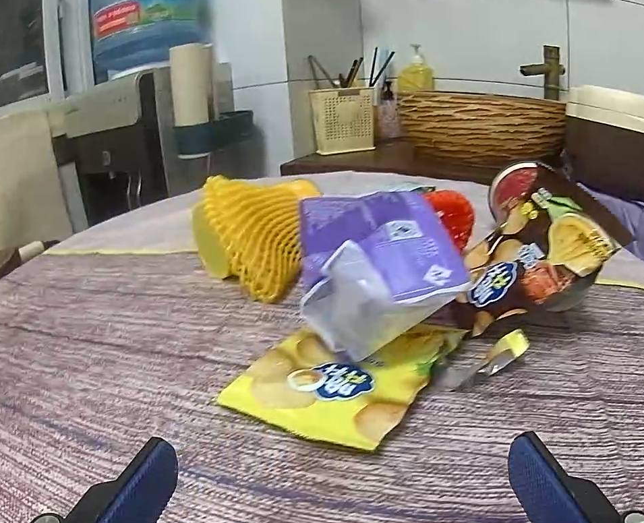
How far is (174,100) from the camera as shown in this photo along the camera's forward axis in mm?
759

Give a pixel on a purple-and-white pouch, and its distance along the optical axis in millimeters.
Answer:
(375, 273), 216 millimeters

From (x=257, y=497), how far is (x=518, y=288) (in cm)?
19.4

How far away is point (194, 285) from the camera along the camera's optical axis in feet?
1.202

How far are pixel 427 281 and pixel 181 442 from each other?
158mm

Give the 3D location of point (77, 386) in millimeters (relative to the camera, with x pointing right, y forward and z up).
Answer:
(-170, 240, -80)

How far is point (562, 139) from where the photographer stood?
69.2cm

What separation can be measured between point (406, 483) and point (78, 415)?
0.656 feet

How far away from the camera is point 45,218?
34.52 inches

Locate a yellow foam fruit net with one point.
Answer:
[251,233]

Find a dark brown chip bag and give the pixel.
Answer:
[537, 253]

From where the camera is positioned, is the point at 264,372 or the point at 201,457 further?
the point at 264,372

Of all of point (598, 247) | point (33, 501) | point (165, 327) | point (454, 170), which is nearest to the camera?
point (33, 501)

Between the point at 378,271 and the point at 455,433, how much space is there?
0.097 meters

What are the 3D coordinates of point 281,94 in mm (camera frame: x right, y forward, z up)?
(-95, 899, 386)

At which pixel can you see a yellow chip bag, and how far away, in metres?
[328, 391], 0.210 metres

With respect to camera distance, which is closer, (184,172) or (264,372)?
(264,372)

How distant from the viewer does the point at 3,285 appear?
1.338 feet

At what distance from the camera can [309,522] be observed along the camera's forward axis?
150 mm

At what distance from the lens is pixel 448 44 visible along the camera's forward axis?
102.8 cm

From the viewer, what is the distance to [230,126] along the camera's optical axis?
2.757 feet
